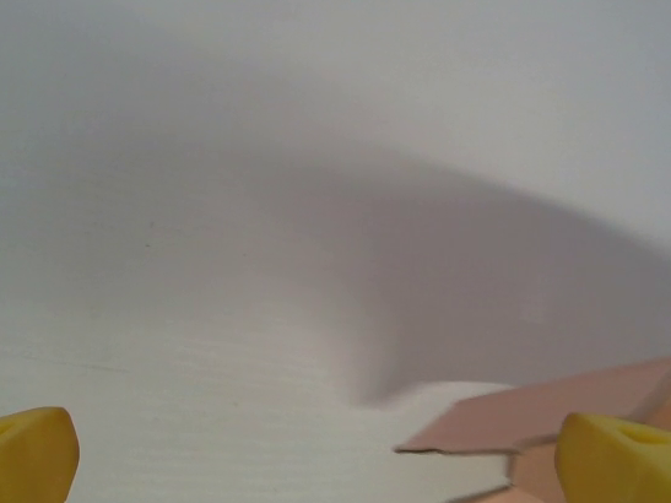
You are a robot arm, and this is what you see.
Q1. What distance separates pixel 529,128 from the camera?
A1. Roughly 277 millimeters

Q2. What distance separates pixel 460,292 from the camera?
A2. Roughly 234 millimeters

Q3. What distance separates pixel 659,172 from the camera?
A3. Roughly 327 millimeters

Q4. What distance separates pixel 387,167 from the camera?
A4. Roughly 228 millimeters

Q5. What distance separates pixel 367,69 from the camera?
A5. Roughly 233 millimeters

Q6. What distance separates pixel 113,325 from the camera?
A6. Roughly 164 millimeters

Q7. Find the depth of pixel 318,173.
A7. Roughly 210 millimeters

